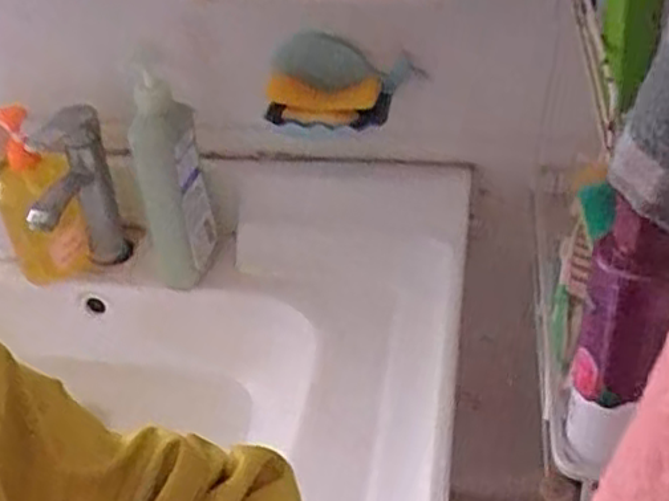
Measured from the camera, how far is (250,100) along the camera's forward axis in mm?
863

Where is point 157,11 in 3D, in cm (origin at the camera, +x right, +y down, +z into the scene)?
(-16.2, -21.9, 77.8)

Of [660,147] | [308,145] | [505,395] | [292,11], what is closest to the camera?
[660,147]

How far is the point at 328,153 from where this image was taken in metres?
0.917

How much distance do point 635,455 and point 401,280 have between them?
643mm

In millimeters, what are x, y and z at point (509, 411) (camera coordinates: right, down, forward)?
(229, 212, 1120)

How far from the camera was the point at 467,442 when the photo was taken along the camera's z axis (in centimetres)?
117.6

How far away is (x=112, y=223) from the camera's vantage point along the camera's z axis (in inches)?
37.04

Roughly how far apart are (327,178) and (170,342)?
10.13 inches

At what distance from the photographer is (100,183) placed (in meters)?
0.912

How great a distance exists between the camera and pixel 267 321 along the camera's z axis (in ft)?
3.079

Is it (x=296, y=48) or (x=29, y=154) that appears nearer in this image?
(x=29, y=154)

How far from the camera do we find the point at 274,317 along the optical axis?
3.067 feet

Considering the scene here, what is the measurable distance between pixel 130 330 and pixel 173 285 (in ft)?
0.244

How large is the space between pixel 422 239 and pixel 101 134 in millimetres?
351

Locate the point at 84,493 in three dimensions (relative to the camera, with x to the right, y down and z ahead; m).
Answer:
(-0.087, 0.085, 0.297)

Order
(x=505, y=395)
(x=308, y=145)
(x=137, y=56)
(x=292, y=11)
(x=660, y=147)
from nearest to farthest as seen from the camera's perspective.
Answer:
(x=660, y=147), (x=137, y=56), (x=308, y=145), (x=292, y=11), (x=505, y=395)

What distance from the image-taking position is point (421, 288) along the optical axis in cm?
90.6

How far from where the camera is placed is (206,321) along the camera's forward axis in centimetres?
95.3

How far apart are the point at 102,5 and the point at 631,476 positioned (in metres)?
0.703

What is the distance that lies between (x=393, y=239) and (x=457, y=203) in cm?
9.2

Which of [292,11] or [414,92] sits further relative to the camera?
[292,11]

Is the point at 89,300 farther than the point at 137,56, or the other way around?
the point at 89,300
